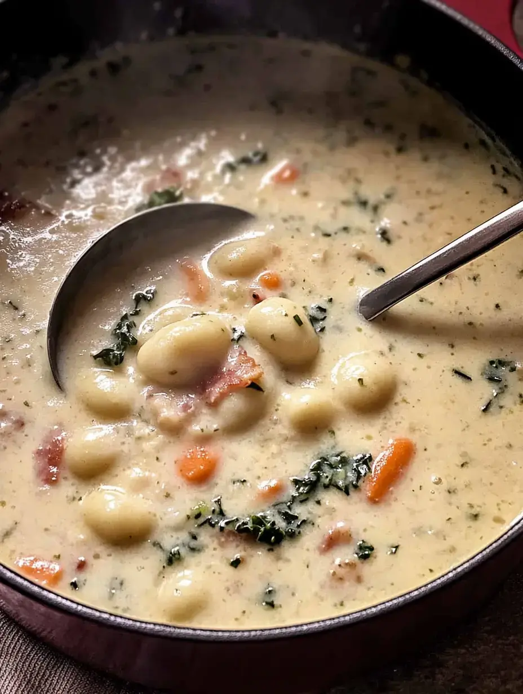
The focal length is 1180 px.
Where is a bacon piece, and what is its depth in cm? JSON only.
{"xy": [50, 457], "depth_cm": 33.2}
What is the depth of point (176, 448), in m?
0.332
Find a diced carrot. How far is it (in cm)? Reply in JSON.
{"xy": [389, 467], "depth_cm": 32.8}
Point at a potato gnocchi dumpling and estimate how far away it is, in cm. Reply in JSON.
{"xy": [185, 350], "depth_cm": 33.2}
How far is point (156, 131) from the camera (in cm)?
41.1
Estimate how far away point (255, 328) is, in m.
0.342
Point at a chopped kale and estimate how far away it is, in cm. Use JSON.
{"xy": [301, 493], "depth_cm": 32.5}
